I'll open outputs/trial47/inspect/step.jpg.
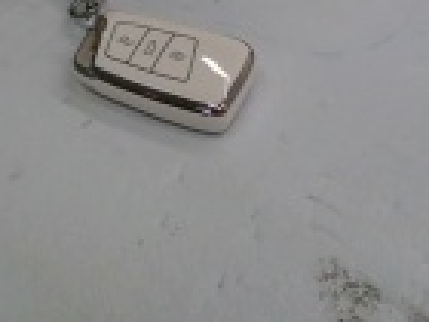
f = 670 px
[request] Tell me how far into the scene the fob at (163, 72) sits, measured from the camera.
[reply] The fob at (163, 72) sits about 23.2 centimetres away.
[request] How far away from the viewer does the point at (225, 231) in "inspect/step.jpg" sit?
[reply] Its depth is about 20.8 centimetres.
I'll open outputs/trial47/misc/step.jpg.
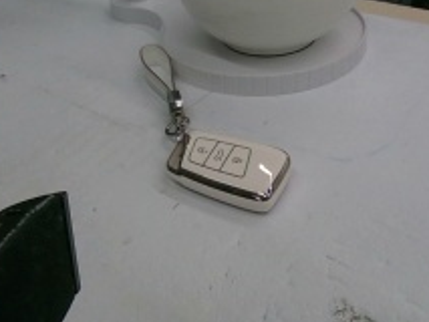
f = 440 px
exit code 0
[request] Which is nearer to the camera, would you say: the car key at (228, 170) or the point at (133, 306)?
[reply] It looks like the point at (133, 306) is nearer.
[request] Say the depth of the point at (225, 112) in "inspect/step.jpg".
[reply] I'd say 22.8 centimetres.
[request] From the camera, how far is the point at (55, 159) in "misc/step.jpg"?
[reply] About 27.2 centimetres from the camera.
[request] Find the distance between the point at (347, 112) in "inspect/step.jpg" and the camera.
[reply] Maybe 24.2 centimetres.
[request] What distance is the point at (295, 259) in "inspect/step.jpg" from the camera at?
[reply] I'd estimate 20.2 centimetres.
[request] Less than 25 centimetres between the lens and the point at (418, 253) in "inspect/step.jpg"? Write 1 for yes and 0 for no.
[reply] 1
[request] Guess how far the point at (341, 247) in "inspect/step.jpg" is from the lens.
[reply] About 20.5 centimetres.
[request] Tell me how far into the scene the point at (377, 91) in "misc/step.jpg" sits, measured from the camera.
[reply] Somewhere near 29.9 centimetres.
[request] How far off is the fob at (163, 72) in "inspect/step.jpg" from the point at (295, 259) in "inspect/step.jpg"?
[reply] They're about 7.9 centimetres apart.
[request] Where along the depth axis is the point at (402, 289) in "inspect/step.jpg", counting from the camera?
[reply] The depth is 19.5 centimetres.
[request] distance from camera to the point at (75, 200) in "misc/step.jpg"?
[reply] About 24.2 centimetres.
